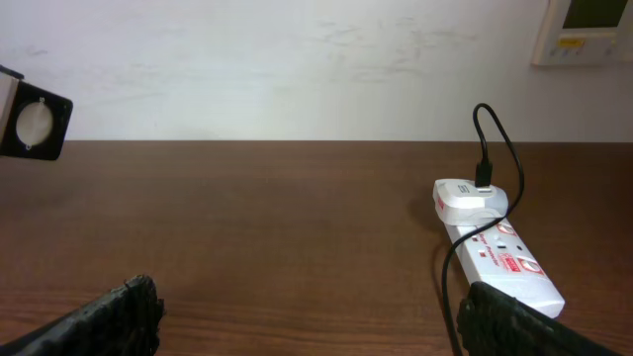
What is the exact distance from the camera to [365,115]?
59.8cm

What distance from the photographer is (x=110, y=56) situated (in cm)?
57.4

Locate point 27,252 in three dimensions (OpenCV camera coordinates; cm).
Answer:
(-32.9, 8.7, 36.5)

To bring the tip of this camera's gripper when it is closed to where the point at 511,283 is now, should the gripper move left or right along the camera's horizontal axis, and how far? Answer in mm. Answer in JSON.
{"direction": "right", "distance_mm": 172}

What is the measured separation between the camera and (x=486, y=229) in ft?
1.111

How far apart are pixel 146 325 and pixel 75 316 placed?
2.5 cm

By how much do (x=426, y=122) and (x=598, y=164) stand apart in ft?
0.911

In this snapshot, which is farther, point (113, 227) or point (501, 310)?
point (113, 227)

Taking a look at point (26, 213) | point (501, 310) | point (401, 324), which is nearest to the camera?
point (501, 310)

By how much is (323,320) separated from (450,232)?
0.175m

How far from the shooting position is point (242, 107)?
0.606 metres

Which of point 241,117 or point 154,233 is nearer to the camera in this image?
point 154,233

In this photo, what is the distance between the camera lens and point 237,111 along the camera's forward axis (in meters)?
0.610

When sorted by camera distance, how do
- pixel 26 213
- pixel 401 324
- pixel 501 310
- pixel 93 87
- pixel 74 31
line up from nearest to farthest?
pixel 501 310 → pixel 401 324 → pixel 26 213 → pixel 74 31 → pixel 93 87

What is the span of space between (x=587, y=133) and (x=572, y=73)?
0.126 metres

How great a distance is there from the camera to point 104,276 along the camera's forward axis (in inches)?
13.00

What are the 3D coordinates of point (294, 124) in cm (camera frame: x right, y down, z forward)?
(-3.7, -10.1, 61.6)

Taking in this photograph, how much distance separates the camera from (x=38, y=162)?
0.573 metres

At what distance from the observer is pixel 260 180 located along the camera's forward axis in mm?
495

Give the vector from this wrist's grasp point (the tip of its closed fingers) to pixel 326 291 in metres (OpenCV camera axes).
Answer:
(0.013, 0.075, 0.212)

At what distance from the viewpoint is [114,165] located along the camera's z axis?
55.3 cm

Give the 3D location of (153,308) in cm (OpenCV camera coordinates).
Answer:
(-4.6, 3.8, 9.1)

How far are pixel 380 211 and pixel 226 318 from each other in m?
0.228

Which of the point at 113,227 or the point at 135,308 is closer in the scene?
the point at 135,308

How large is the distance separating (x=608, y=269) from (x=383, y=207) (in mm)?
238

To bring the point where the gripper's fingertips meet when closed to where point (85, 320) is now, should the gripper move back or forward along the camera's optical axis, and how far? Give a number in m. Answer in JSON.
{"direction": "back", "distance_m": 0.029}

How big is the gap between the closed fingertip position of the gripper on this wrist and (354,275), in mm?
242
